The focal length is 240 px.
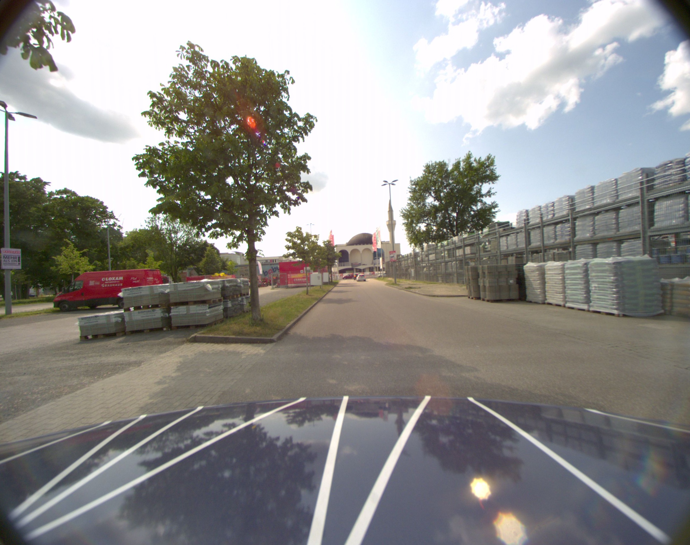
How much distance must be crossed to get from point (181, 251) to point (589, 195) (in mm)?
74512

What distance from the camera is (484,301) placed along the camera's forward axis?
35.9ft

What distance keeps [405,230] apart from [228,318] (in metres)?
46.4

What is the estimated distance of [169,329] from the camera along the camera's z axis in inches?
272

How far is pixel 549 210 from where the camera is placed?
41.2 feet

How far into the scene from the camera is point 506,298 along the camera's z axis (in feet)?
33.9

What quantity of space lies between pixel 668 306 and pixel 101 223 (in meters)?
74.8

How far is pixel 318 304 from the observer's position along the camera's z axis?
1376cm

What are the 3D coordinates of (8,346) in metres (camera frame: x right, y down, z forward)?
(-10.59, 2.24, 7.60)

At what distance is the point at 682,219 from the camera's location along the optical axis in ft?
25.0

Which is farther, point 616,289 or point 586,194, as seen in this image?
point 586,194

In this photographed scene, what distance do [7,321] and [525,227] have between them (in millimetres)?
29272

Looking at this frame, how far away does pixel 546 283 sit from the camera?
365 inches

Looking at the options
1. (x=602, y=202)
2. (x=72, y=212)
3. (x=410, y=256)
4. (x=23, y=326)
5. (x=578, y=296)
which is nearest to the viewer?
(x=578, y=296)

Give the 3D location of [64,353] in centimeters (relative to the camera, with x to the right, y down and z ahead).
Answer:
(-717, 200, 616)

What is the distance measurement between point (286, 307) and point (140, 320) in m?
5.53

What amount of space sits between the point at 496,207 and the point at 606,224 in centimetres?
3841

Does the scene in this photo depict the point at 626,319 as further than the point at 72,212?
No

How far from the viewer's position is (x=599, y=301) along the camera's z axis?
280 inches

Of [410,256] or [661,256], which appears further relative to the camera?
[410,256]

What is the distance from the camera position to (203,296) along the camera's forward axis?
707 centimetres

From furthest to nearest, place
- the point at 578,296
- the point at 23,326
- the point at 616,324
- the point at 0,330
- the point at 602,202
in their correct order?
the point at 23,326 → the point at 0,330 → the point at 602,202 → the point at 578,296 → the point at 616,324

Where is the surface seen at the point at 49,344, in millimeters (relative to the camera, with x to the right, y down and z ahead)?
(-9271, 2153, 7568)
